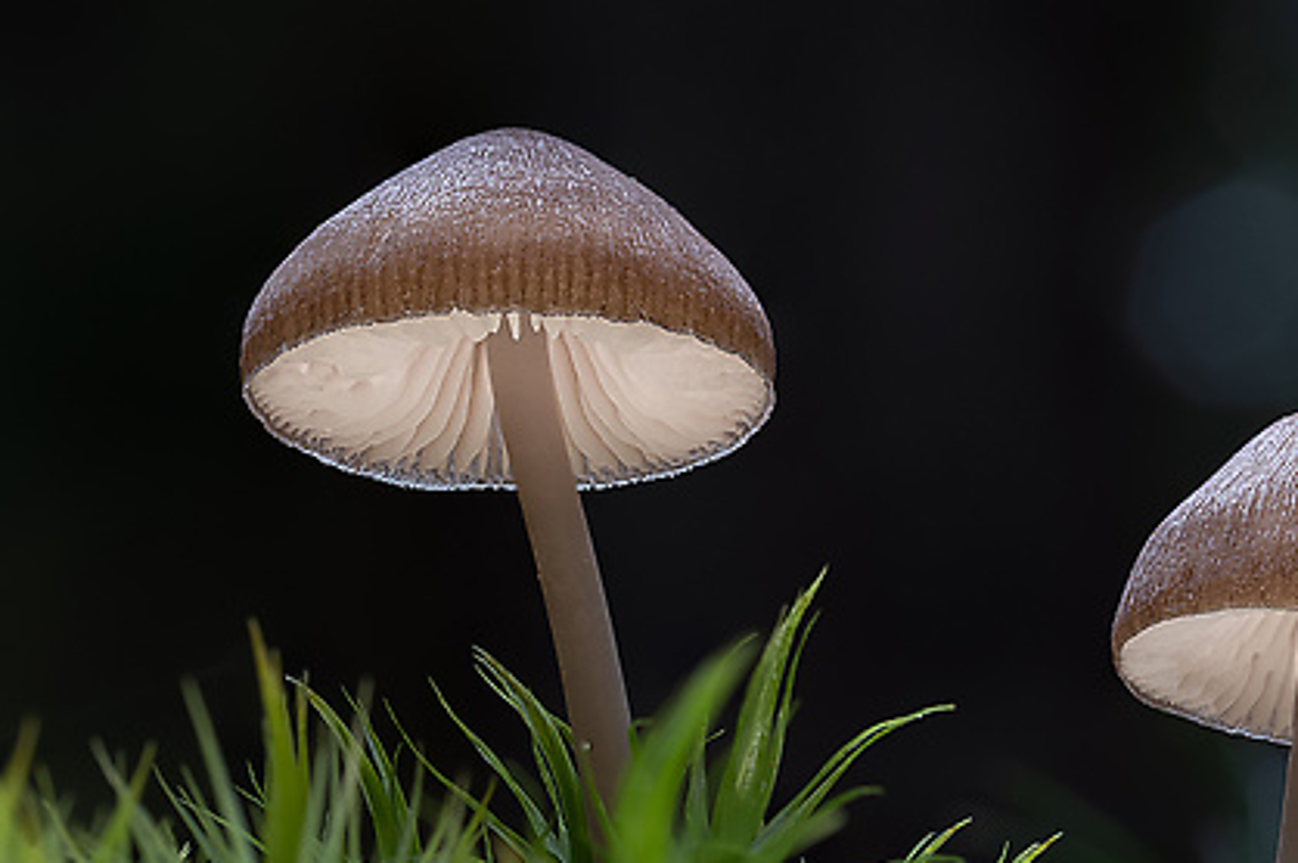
Q: Between the large mushroom located at x=517, y=361 and the pale mushroom stem located at x=563, y=554, how far is it, in mm? Roughly is fine. Digits only.
A: 12
Q: distance from the spot at x=367, y=268 to the spot at x=529, y=197, in mm? Roughly is fine. Digits only.
A: 9
Q: How much distance separates the camera from the large mushroom located at x=517, y=361, in mm? Roughly is fine. Digits only.
A: 129
Q: The pale mushroom stem located at x=563, y=554 is how far from the camera, in mm? Roughly is fine. Digits only.
A: 123
Q: How far away does the spot at x=1175, y=560 sit from the point where this was shot, in mm? Roughly is fine. Digits only.
A: 116
Q: The spot at x=367, y=268 is how far from the camera, in mm? Roughly is fine. Digits only.
A: 116
Q: The spot at x=579, y=647 — depth, in mm? Roughly is fine. Digits only.
A: 120
Q: How far apart, point to point, are the spot at x=579, y=647 and the spot at x=1175, y=560, in mm? Roughly is fine. Digits only.
A: 30
